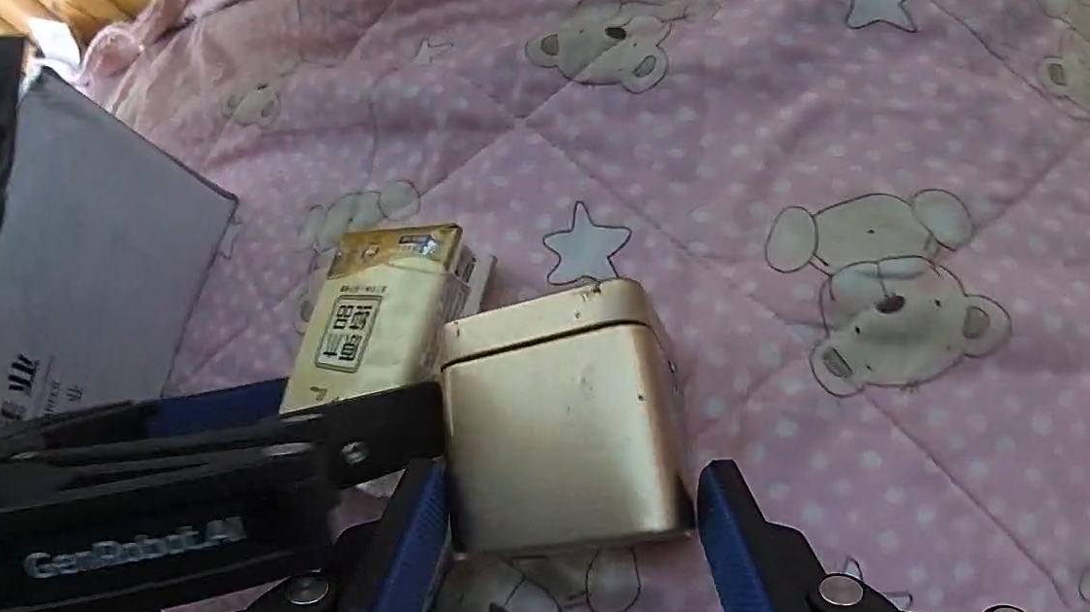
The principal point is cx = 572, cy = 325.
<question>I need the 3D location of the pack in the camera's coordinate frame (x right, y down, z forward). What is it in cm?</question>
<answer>(-5.3, 0.2, 15.6)</answer>
